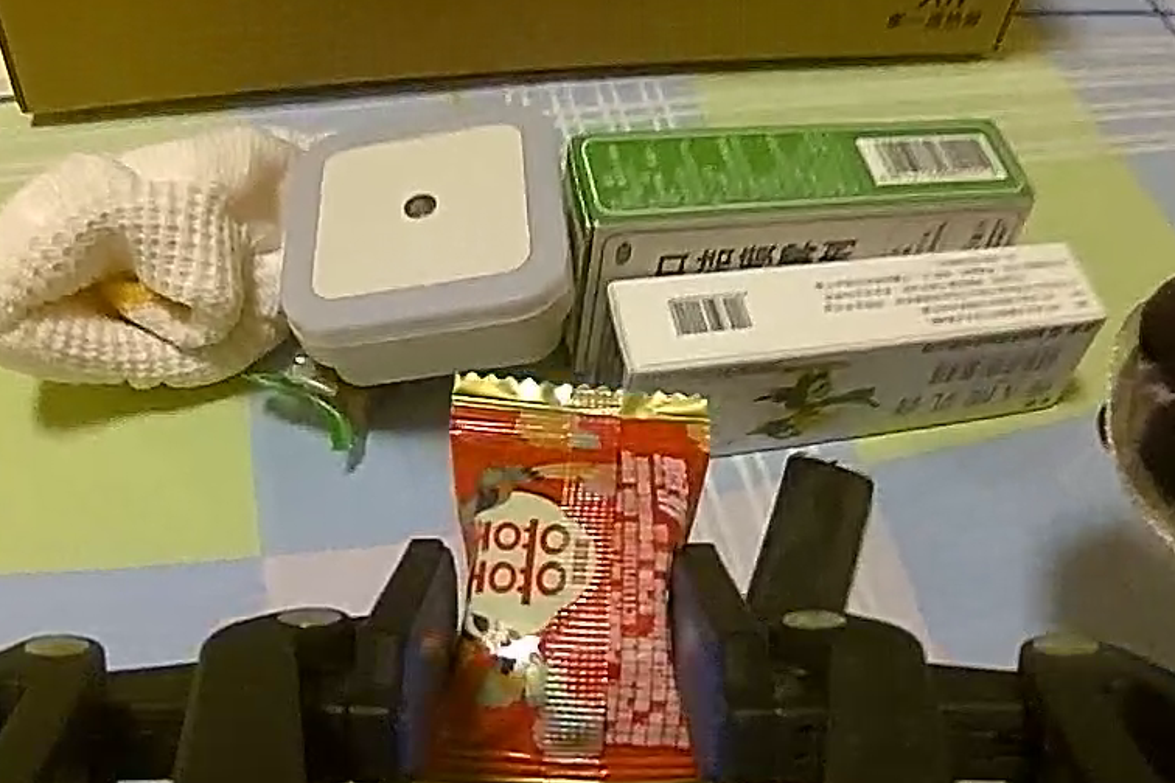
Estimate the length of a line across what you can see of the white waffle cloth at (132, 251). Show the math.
Physical span: about 5.5 cm
Opposite edges: (125, 382), (138, 149)
Span in pixels = sqrt((138 - 125)^2 + (382 - 149)^2) = 233 px
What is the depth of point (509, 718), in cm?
14.5
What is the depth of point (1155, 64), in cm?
41.2
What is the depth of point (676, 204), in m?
0.258
